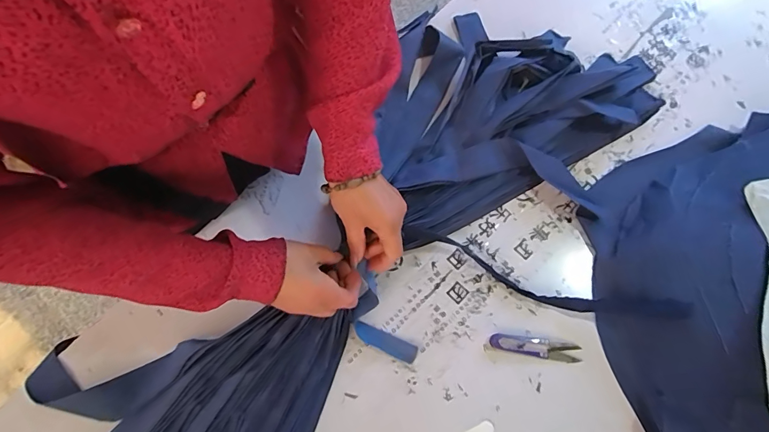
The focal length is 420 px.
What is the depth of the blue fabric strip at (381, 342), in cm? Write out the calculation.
Edge pixels: (353, 327), (416, 357)
Real size ≈ 8.4 cm
Size in the image = √((416 - 353)² + (357 - 327)²) = 70 px
Distance from the camera = focal length × real size / size in the image = 420 × 8.4 / 70 = 50.4 cm
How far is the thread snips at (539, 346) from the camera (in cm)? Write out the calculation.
Edge pixels: (488, 345), (581, 359)
Real size ≈ 11.2 cm
Size in the image = √((581 - 488)² + (359 - 345)²) = 94 px
Distance from the camera = focal length × real size / size in the image = 420 × 11.2 / 94 = 50.0 cm
